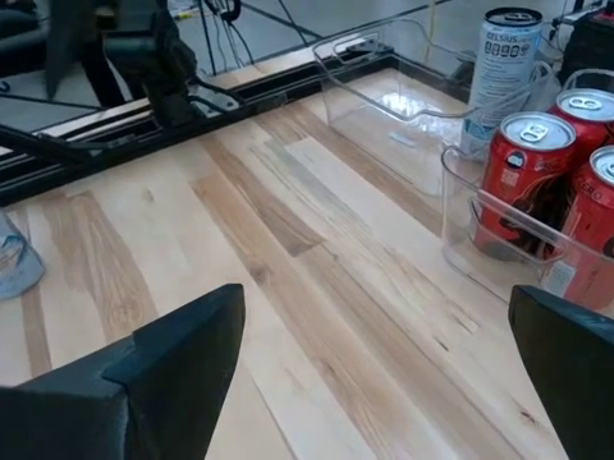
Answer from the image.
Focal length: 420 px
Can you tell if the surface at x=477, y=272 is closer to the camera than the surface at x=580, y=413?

No.

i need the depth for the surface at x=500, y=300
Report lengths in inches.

13.6 in.

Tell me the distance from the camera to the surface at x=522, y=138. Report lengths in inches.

11.8 in.

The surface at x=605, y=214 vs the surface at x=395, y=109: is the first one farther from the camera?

No.

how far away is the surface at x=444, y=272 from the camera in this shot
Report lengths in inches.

14.8 in.

